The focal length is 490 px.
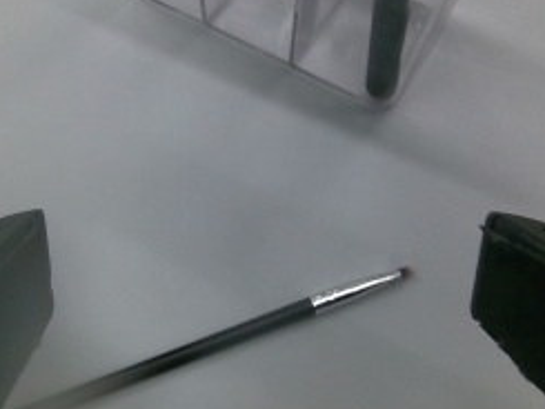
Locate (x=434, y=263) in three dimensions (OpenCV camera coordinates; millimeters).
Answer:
(53, 19, 168)

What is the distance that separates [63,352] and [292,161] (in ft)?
0.338

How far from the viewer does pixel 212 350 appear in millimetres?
153

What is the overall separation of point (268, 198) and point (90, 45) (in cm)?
10.2

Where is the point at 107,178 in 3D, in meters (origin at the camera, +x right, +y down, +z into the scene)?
(-0.061, -0.010, 0.175)

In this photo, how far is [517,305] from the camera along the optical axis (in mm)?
90

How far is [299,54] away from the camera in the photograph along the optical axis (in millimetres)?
186

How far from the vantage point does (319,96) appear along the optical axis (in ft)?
0.626

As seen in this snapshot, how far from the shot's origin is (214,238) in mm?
168

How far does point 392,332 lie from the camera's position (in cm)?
15.9

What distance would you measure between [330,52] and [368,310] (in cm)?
10.0

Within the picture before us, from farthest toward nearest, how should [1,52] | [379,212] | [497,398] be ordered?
1. [1,52]
2. [379,212]
3. [497,398]

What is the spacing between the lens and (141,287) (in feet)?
0.527

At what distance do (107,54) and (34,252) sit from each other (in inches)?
5.34

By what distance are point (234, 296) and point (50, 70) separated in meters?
0.122

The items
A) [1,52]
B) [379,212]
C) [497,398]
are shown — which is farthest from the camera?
[1,52]

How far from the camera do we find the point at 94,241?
0.166 m

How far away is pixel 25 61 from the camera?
0.193 metres

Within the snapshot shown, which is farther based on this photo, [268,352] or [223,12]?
[223,12]

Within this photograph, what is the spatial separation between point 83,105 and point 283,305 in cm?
11.1

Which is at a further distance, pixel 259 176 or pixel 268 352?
pixel 259 176

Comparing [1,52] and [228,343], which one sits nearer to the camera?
[228,343]

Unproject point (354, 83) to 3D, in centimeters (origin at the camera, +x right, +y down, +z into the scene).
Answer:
(3.1, -4.6, 18.8)
